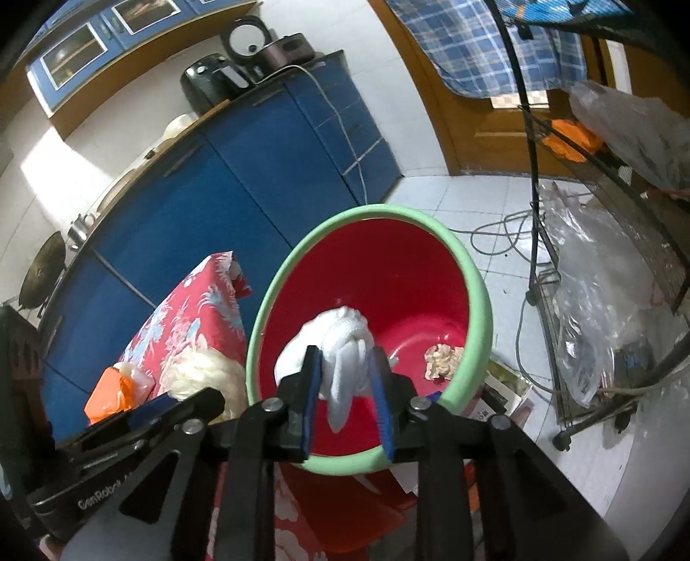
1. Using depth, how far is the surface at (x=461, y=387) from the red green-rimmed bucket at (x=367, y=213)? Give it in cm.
18.7 centimeters
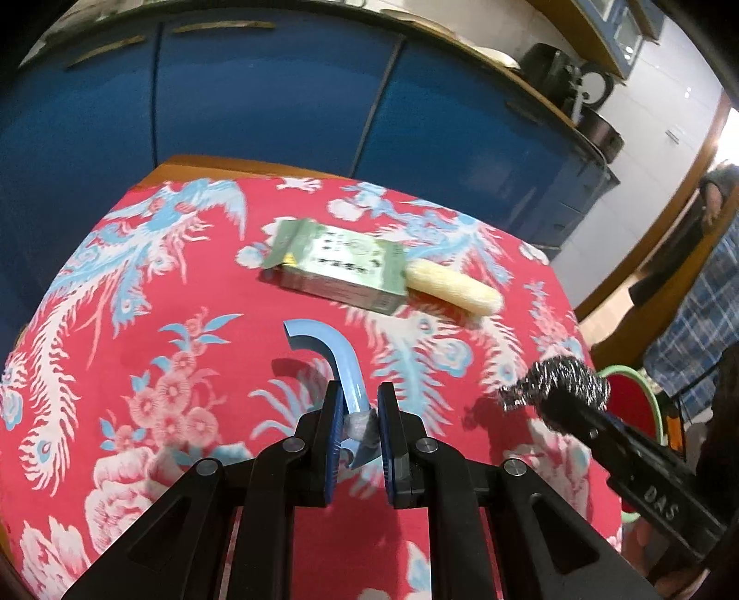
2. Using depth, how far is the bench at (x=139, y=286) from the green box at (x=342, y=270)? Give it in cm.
15.7 centimeters
